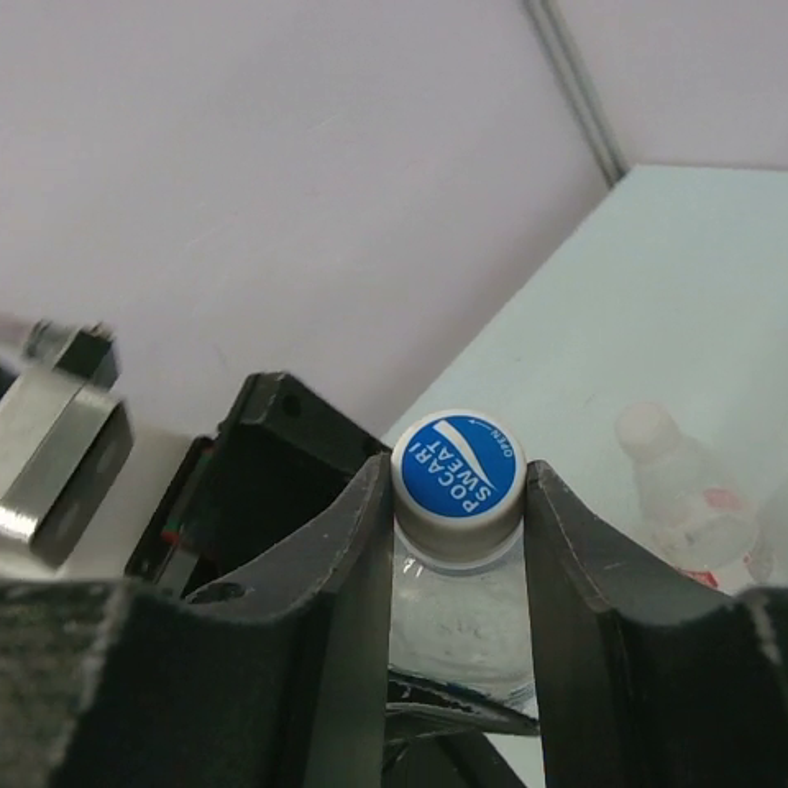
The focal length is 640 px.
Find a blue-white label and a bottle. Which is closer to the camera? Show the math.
Blue-white label: at (458, 460), depth ≈ 13.2 cm
Bottle: at (703, 526), depth ≈ 38.6 cm
Comparison: 13.2 < 38.6
Closer to the camera: blue-white label
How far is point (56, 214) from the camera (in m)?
0.64
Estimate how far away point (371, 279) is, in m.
0.85
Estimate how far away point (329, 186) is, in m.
0.78
